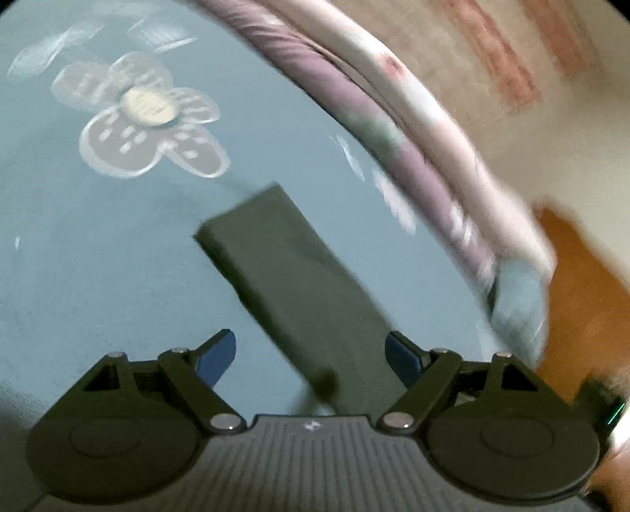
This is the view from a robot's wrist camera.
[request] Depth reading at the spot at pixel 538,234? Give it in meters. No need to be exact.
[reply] About 0.82 m.
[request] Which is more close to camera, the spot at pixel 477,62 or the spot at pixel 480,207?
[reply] the spot at pixel 480,207
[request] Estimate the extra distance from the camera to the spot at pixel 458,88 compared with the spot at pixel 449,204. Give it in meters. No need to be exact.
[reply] Roughly 1.02 m farther from the camera.
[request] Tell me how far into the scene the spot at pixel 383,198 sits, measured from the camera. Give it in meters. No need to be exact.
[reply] Depth: 0.50 m.
